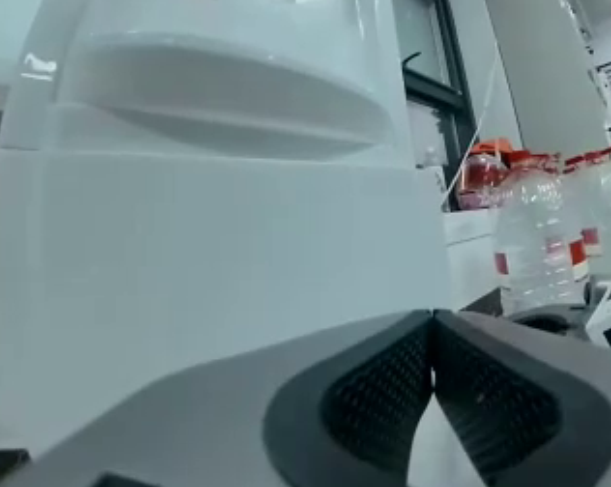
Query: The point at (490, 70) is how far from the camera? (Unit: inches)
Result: 44.6
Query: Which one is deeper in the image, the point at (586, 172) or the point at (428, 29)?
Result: point at (428, 29)
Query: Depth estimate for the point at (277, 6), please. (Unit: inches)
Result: 8.6
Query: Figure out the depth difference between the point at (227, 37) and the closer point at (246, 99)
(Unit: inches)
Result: 1.6
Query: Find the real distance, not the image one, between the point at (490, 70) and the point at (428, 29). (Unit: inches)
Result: 19.2
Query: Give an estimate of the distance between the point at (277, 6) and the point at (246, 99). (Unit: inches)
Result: 5.5
